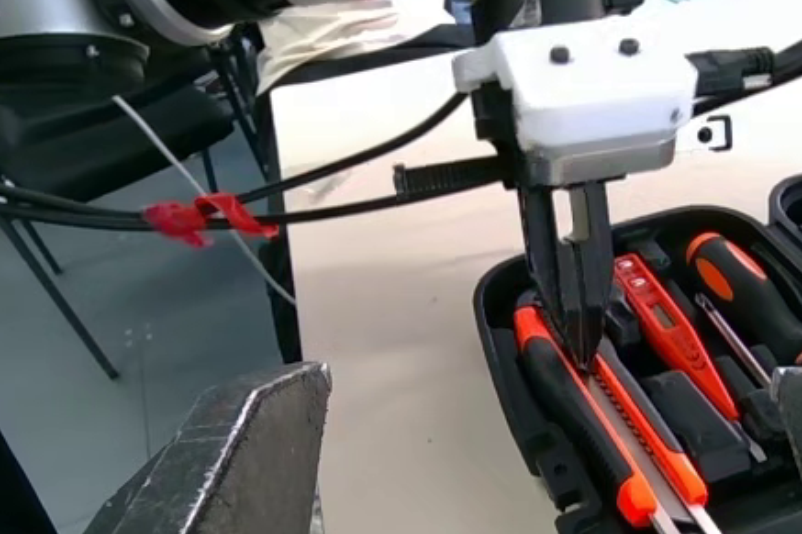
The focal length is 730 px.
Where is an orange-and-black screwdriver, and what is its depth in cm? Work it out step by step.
Pixel: (736, 285)
Endpoints: (729, 320), (772, 282)
Size in the image = sqrt((772 - 729)^2 + (320 - 282)^2) = 57 px
Real size ≈ 2.4 cm
Depth = focal length * real size / size in the image = 730 * 2.4 / 57 = 30.7 cm
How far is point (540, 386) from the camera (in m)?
0.283
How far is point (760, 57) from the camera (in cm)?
23.2
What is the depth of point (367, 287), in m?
0.373
